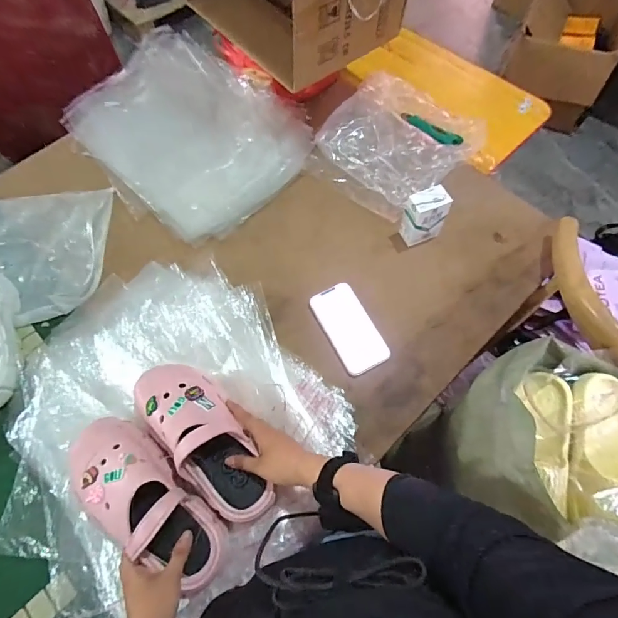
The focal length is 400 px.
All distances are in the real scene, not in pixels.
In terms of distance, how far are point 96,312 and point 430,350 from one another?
0.560 metres

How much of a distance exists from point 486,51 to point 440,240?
1738 mm

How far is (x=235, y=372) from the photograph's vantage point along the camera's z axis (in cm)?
63.3

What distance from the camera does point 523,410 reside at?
17.67 inches

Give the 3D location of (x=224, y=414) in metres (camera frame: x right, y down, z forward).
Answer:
(-0.114, 0.142, 0.538)

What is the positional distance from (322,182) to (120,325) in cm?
46.5

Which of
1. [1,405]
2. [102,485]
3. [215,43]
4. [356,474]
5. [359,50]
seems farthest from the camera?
[215,43]

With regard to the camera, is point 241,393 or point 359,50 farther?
point 359,50

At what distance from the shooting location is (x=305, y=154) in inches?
31.95

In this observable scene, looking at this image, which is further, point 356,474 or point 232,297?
point 232,297

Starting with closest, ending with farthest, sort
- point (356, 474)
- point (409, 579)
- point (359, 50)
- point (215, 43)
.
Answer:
point (409, 579) → point (356, 474) → point (359, 50) → point (215, 43)

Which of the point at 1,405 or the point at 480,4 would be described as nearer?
the point at 1,405

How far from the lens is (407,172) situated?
80.7 cm

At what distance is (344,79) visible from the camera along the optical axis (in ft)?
3.236

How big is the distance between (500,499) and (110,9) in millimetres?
2338

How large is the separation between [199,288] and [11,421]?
0.340 meters

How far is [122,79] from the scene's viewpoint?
88.5 centimetres

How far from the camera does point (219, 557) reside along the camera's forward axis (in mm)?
499

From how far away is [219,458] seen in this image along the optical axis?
54.1cm

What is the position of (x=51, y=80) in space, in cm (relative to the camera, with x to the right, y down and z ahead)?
(-68.9, -61.2, 106.9)

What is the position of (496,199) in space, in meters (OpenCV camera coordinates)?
(0.364, -0.213, 0.777)

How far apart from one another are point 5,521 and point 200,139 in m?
0.715

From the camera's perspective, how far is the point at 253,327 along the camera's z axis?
2.132 feet
